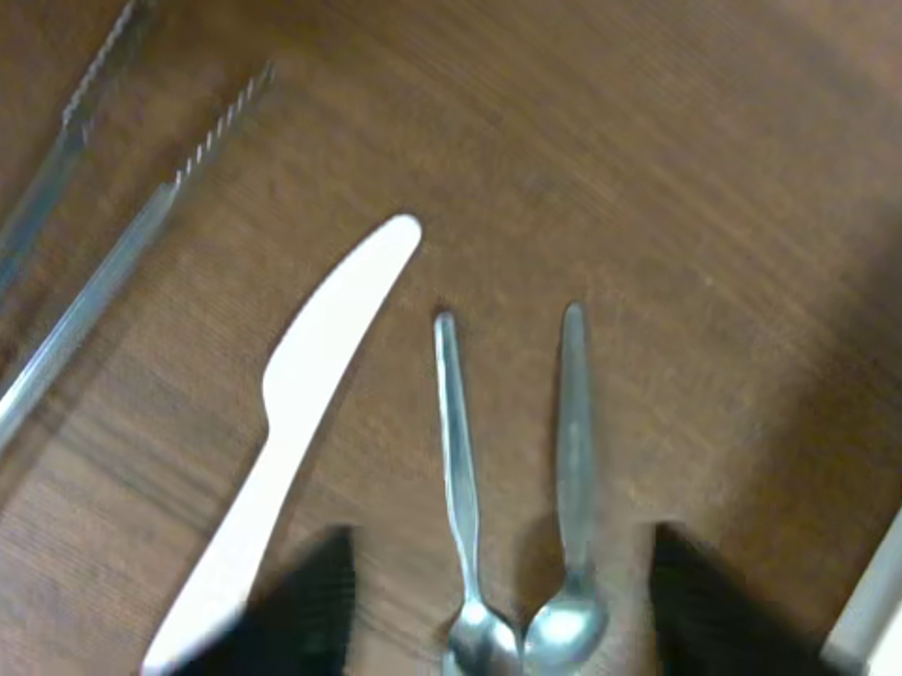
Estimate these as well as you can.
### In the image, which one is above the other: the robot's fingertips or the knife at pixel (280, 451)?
In the image, the knife at pixel (280, 451) is above the robot's fingertips.

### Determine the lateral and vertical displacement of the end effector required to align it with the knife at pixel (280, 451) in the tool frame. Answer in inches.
The gripper should go 2.9 inches left and 2.0 inches down.

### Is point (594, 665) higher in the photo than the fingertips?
No.

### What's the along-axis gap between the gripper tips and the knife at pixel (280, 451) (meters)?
0.093 meters from the fingertips.

